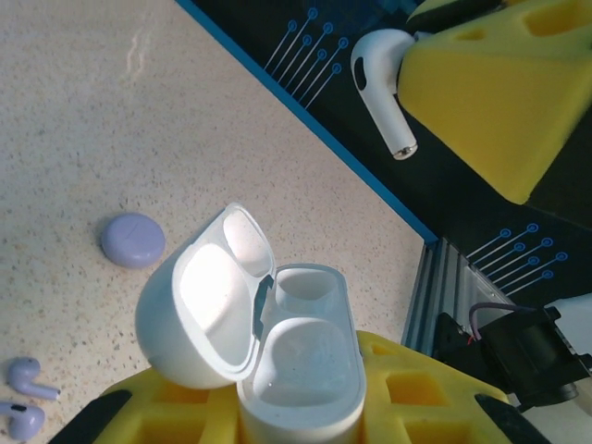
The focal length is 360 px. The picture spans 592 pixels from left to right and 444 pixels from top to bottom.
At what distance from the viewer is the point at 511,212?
2.063 feet

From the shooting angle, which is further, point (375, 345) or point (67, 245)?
point (67, 245)

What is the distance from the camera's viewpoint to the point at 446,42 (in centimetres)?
7.4

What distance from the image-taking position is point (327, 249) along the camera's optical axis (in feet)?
1.522

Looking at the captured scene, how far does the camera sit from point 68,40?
0.414 metres

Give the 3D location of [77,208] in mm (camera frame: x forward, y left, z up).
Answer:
(298, 183, 11)

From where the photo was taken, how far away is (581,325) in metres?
0.333

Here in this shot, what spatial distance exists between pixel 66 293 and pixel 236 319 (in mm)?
243

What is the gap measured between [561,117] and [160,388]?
0.086 meters

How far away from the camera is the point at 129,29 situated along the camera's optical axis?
1.638ft

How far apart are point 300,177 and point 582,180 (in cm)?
46.2

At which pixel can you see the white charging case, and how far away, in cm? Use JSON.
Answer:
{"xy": [299, 355], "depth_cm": 7.0}

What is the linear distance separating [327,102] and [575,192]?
0.642 metres

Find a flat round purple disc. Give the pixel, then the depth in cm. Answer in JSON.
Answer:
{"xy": [132, 240], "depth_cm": 29.0}

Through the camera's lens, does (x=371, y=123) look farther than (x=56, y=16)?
Yes

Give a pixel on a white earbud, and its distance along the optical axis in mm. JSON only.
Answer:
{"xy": [381, 79], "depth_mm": 83}

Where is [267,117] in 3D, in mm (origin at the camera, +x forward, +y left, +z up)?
(577, 45, 167)

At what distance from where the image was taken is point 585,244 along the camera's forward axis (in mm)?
603

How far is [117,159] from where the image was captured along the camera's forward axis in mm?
353

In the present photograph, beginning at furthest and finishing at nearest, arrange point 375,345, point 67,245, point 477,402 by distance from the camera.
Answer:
point 67,245 → point 375,345 → point 477,402
